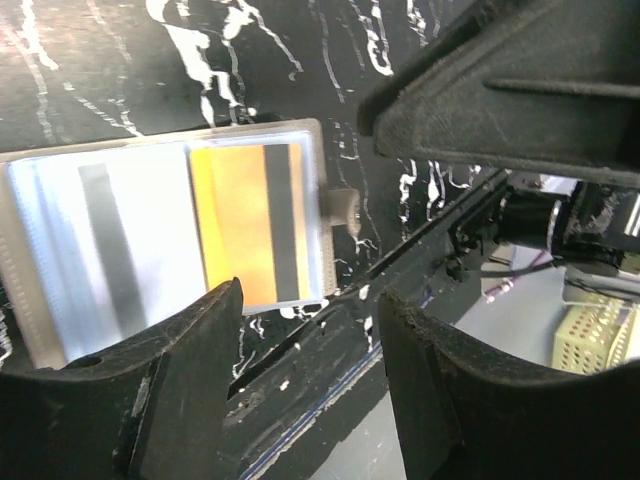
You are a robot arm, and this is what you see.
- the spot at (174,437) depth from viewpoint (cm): 8.0
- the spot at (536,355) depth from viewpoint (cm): 65.0
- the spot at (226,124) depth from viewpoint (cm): 20.9
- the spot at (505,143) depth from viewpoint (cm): 11.9
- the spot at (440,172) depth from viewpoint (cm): 35.4
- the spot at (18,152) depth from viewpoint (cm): 15.3
